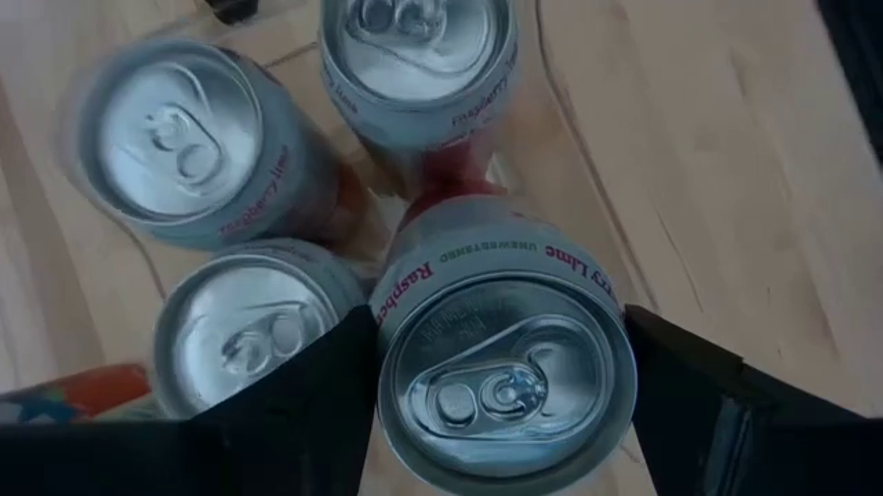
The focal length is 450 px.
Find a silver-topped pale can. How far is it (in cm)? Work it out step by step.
Pixel: (507, 391)
Opposite edges: (382, 350), (624, 332)
Size in the image = √((624 - 382)² + (350 - 332)²) = 243 px
Real size ≈ 4.6 cm
Distance = focal length · real size / size in the image = 450 · 4.6 / 243 = 8.5 cm
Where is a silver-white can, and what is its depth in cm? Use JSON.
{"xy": [418, 54], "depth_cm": 12.4}
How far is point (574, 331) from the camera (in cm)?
8.5
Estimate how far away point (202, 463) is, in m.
0.04
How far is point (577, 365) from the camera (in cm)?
8.7
